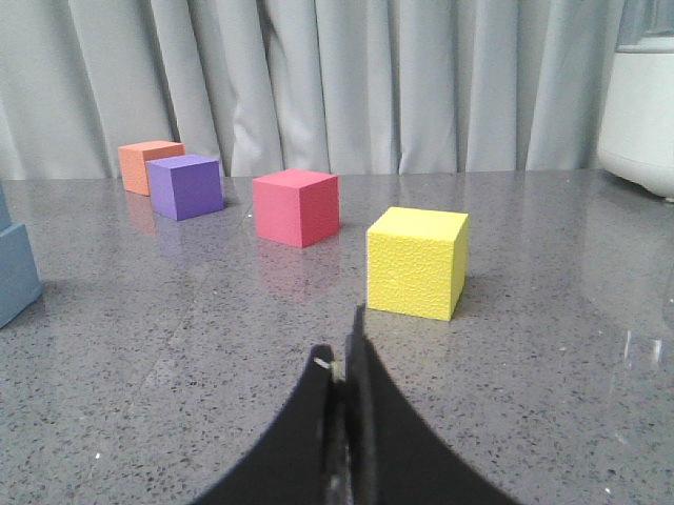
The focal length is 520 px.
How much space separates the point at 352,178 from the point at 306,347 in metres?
0.459

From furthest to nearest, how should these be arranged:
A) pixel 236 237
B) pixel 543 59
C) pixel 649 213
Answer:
pixel 543 59, pixel 649 213, pixel 236 237

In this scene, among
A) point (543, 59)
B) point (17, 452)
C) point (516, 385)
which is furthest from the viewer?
point (543, 59)

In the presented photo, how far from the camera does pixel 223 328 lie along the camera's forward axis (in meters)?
0.353

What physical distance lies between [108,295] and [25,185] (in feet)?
1.521

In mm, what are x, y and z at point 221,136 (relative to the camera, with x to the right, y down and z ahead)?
(-168, -156, 778)

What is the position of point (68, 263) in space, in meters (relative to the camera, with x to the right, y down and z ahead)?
(-0.239, 0.021, 0.473)

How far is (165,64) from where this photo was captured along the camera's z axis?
72.5 cm

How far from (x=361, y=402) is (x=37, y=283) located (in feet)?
1.318

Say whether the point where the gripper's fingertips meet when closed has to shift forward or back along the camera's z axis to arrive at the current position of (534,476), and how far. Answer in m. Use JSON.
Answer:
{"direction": "forward", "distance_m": 0.110}

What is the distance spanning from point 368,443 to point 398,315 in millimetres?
292

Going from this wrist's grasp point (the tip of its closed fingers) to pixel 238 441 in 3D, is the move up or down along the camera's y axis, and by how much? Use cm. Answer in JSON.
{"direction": "down", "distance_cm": 6.5}

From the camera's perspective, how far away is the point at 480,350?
1.049ft

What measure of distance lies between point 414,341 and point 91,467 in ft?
0.628

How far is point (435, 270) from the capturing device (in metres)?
0.345

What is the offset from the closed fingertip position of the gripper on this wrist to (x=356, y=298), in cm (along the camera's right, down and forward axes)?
(1.4, 1.2, 27.4)

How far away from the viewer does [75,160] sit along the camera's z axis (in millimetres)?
783

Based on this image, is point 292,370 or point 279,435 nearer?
point 279,435

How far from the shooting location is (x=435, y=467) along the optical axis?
0.069m

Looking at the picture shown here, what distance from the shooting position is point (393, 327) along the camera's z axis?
34.9 centimetres

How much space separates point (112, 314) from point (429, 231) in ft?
0.770

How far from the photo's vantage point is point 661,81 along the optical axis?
1.829 feet

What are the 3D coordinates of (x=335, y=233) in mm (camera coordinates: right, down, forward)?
(2, -8, 531)

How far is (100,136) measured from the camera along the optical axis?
2.540 ft

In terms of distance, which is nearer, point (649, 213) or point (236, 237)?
point (236, 237)

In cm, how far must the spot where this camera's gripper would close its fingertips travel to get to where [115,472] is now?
17.2

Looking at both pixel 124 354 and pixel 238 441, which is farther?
pixel 124 354
